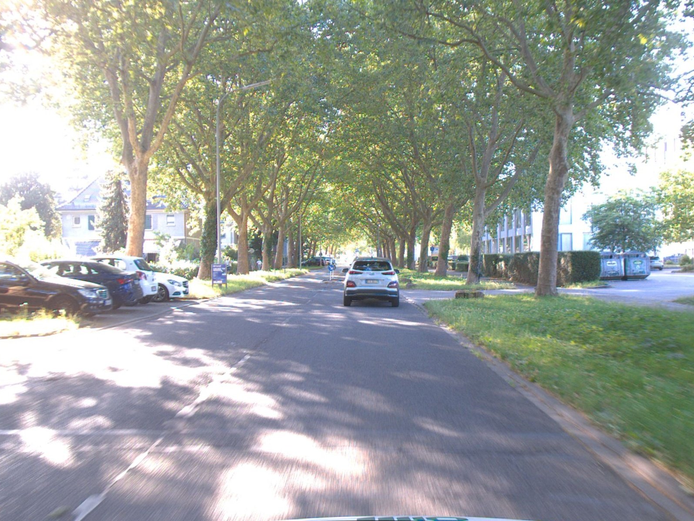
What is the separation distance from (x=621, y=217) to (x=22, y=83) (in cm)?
6133

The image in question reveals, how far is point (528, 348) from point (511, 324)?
3.11m

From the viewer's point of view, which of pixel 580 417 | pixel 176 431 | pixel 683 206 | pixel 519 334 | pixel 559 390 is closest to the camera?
pixel 176 431

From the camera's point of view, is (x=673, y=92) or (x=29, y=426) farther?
(x=673, y=92)

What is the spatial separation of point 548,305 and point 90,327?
41.1 ft

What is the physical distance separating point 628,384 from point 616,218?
6718 centimetres

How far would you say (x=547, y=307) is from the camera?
63.4 feet

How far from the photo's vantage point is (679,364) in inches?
350

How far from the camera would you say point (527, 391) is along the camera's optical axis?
8271mm

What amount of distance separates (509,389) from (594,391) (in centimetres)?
105

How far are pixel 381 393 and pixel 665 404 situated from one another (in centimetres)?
303

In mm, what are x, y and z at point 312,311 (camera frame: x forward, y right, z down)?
(20450, -998, 1406)

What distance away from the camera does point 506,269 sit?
2094 inches

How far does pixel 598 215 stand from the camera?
238 feet

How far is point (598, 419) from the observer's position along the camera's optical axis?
21.6 ft

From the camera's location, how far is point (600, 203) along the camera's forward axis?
7581cm

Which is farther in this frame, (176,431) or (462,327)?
(462,327)

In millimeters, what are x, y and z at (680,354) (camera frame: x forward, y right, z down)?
(9272, 4495, 1205)

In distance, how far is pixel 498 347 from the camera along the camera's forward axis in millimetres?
11373

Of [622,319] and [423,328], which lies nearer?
[622,319]

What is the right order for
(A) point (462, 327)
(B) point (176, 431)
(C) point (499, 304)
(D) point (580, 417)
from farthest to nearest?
(C) point (499, 304) → (A) point (462, 327) → (D) point (580, 417) → (B) point (176, 431)

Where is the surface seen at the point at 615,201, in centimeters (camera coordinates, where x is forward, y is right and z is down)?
(7217, 2811, -590)

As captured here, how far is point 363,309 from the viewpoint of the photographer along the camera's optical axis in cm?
2136
